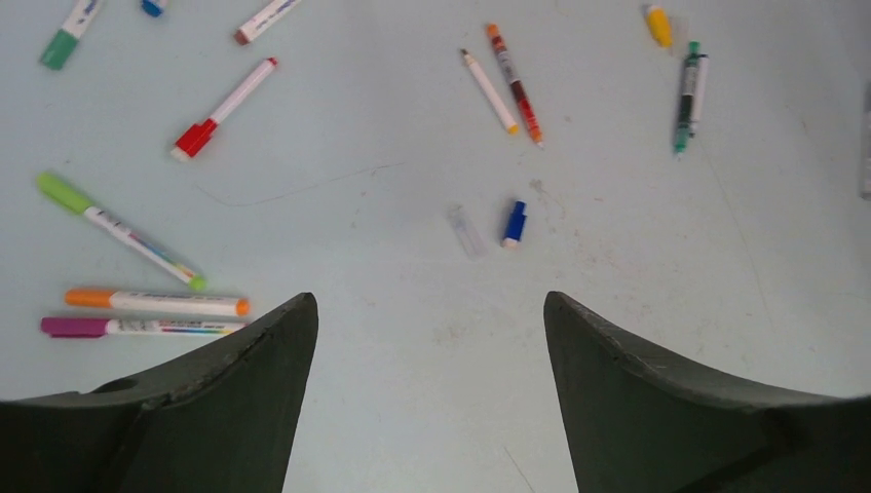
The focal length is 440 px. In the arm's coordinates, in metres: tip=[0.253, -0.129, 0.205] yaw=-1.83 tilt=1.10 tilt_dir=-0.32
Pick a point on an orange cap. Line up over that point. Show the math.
Orange cap: pixel (80, 297)
Where the gripper would land: (404, 323)
Offset right in the image ~ -0.230 m
Offset up in the image ~ 0.016 m
Image right, in the arm's axes = (cos(yaw), sin(yaw)) = (cos(-1.83), sin(-1.83)) = (-0.256, -0.967)
Image up, in the arm's axes = (-sin(yaw), cos(yaw)) = (0.967, -0.256)
Move = offset right * image right + offset up * image up = -0.230 * (-0.256, -0.967) + 0.016 * (0.967, -0.256) = (0.074, 0.218) m
Goal = tip + move = (0.253, -0.129) + (0.074, 0.218) = (0.327, 0.089) m
Distance to move = sqrt(0.074**2 + 0.218**2) = 0.230 m
Lined up before moving (within 0.02 m)? 0.230 >= 0.02, so no
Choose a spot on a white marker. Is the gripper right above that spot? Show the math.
White marker: pixel (497, 103)
Where the gripper would land: (404, 323)
Offset right in the image ~ 0.076 m
Offset up in the image ~ 0.186 m
Image right, in the arm's axes = (cos(yaw), sin(yaw)) = (cos(-1.83), sin(-1.83)) = (-0.256, -0.967)
Image up, in the arm's axes = (-sin(yaw), cos(yaw)) = (0.967, -0.256)
Move = offset right * image right + offset up * image up = 0.076 * (-0.256, -0.967) + 0.186 * (0.967, -0.256) = (0.160, -0.121) m
Goal = tip + move = (0.253, -0.129) + (0.160, -0.121) = (0.413, -0.250) m
Distance to move = sqrt(0.160**2 + (-0.121)**2) = 0.201 m
Lined up (within 0.02 m)? 0.201 >= 0.02, so no
